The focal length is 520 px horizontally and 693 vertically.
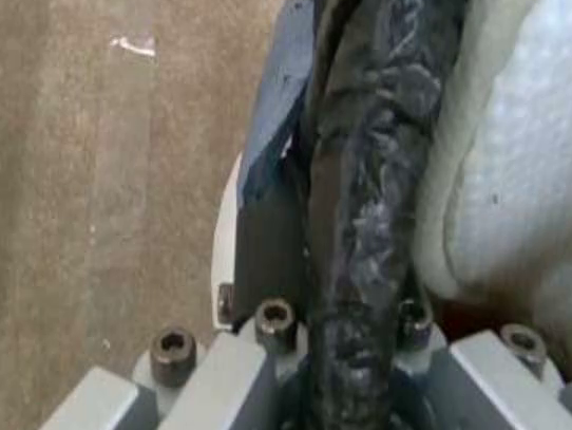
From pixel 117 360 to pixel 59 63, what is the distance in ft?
0.74

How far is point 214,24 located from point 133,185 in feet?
0.51

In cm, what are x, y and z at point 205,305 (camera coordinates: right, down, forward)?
(-7.2, 6.0, 46.0)

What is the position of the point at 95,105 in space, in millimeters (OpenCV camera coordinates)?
(-183, -79, 489)

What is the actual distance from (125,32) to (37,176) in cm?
13.9

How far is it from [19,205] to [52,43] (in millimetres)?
128

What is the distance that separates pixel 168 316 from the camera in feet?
1.49

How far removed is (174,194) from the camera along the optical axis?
48.2 cm

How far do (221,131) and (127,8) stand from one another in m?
0.14

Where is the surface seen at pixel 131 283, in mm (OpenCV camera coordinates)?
(-137, 45, 455)

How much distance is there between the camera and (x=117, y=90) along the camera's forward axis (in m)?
0.50

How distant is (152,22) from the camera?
1.714ft

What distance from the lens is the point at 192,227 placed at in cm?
47.7

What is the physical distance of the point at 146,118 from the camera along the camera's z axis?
49.5 centimetres

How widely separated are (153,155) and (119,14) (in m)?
0.12

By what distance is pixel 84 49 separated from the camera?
1.647ft

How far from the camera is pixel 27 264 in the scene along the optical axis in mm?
442

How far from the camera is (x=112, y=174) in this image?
0.48 meters
